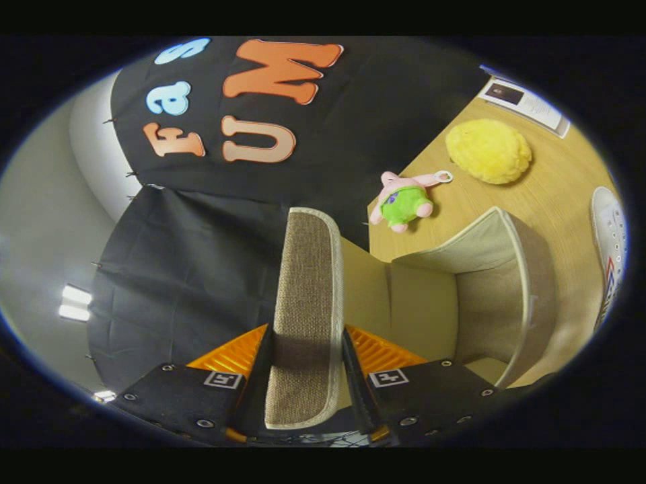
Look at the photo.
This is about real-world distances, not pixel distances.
(1) How far is it from point x=166, y=304 over to point x=188, y=304? Answer in a sentence.
Solution: My estimate is 86 millimeters.
(2) How far is it from point x=184, y=386 over to point x=391, y=150? Answer in a sentence.
Solution: My estimate is 631 millimeters.
(3) How far is it from point x=311, y=193 over to point x=134, y=244? Answer in a sentence.
Solution: My estimate is 739 millimeters.
